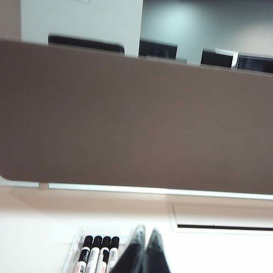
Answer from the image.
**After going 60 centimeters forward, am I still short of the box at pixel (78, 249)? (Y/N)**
N

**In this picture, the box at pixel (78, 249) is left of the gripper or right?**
left

